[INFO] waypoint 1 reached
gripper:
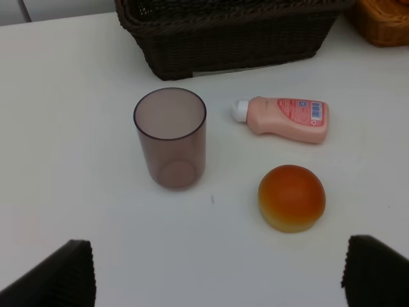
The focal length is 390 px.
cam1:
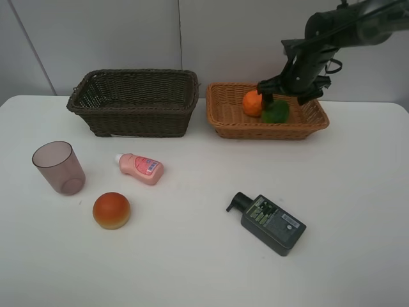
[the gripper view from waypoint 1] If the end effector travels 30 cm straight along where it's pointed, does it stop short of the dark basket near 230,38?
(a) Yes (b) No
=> (a)
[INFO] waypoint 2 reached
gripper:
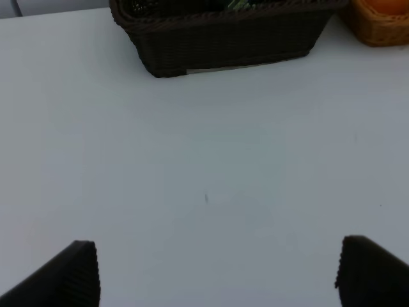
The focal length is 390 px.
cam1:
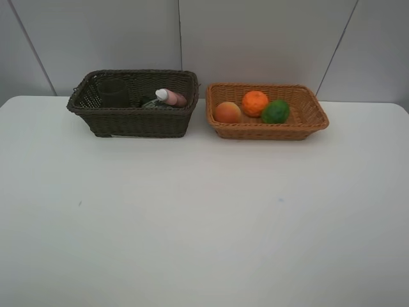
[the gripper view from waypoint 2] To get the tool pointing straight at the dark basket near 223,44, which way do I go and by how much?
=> 2.0 cm right; 1.3 cm up
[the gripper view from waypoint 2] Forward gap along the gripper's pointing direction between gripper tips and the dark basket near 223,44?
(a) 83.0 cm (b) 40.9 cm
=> (b)
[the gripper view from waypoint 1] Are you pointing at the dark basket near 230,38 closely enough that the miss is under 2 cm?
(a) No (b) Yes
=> (a)
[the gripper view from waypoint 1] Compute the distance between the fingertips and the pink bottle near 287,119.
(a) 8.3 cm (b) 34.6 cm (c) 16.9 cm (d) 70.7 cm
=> (b)
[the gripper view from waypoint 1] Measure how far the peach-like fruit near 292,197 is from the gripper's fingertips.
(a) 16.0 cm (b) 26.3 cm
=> (b)
